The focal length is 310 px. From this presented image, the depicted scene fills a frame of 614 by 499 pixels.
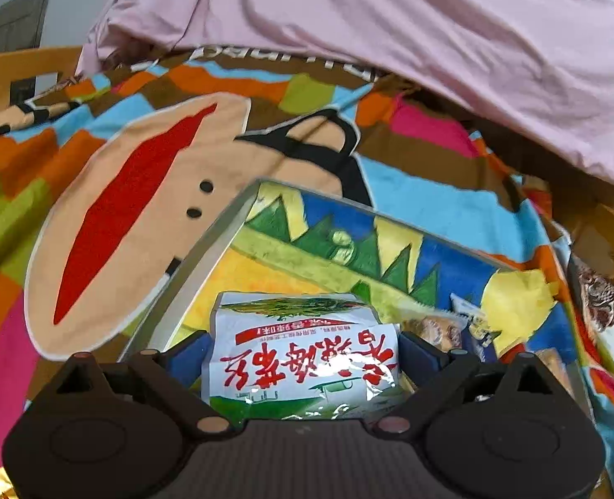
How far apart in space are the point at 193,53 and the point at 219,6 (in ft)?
0.579

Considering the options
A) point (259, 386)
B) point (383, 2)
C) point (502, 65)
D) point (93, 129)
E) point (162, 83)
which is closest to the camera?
point (259, 386)

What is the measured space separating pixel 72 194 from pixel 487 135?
62.5 cm

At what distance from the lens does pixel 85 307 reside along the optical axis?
16.2 cm

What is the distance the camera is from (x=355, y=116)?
0.371m

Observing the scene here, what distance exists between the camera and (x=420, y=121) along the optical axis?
1.292 feet

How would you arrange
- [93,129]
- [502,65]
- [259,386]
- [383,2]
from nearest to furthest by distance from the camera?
[259,386], [93,129], [502,65], [383,2]

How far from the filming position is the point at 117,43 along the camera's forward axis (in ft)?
1.412

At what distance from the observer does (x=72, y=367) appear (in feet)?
0.230

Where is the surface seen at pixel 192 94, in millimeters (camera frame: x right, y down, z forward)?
(-143, -197, 335)

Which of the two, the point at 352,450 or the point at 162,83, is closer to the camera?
the point at 352,450

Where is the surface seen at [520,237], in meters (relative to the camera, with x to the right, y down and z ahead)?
(0.289, -0.019, 0.344)

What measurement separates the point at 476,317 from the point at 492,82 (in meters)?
0.399

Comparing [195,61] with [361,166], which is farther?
[195,61]

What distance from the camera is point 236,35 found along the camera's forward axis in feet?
1.500

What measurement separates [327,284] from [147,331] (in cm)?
14.7

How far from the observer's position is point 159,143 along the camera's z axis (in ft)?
0.898

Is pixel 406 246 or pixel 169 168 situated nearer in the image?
pixel 169 168

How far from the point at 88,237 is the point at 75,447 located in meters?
0.206

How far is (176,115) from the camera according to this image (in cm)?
30.3

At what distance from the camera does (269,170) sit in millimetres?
307

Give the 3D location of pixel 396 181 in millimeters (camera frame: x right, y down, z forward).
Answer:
(105, -79, 344)

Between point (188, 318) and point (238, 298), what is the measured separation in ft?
0.202
